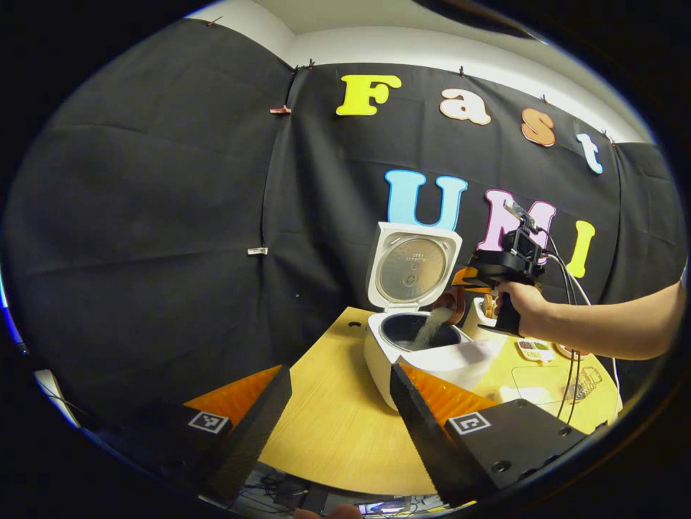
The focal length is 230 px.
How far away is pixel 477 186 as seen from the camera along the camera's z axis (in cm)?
76.6

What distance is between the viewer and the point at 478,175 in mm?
756

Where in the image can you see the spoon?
(461, 282)

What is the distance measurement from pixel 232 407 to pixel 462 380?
1.428 feet

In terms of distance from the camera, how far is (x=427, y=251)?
0.55m

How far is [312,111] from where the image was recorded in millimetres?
848

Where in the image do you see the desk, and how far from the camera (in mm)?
(337, 418), 353 mm

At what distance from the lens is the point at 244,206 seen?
818 mm

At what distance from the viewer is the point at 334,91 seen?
31.84 inches

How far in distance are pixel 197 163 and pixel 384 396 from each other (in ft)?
2.94

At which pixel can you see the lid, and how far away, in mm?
(412,267), 573 mm

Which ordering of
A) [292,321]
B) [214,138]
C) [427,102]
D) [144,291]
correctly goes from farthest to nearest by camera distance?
[292,321], [427,102], [214,138], [144,291]

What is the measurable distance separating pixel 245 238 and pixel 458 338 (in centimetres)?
83.1

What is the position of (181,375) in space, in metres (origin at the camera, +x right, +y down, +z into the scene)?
(-0.593, 0.477, 0.576)

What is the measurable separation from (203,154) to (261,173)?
0.31 metres

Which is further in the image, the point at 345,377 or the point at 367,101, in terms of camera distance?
the point at 367,101

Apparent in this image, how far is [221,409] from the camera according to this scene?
7.4cm

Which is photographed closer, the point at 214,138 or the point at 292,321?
the point at 214,138

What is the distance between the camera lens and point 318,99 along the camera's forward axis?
83.1cm

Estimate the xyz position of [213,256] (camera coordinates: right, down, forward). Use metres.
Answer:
(-0.466, -0.016, 0.718)

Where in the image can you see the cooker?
[409,346]
